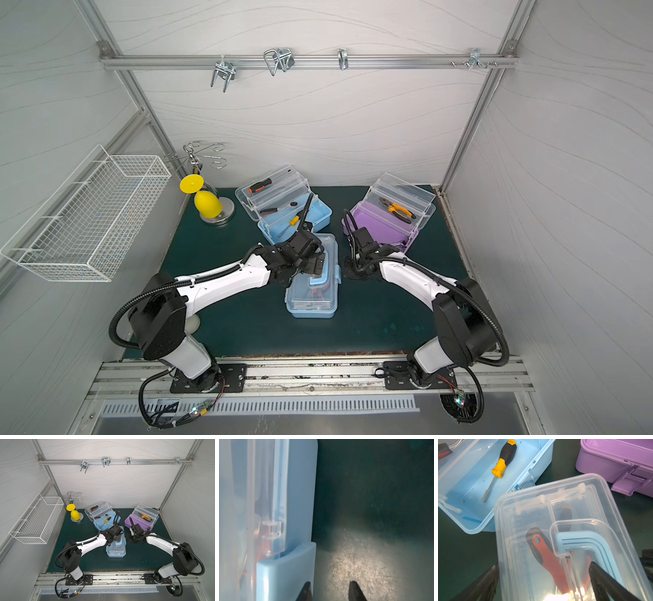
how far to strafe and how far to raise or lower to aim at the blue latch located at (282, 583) Roughly 2.6 centimeters left and 1.2 centimeters up.
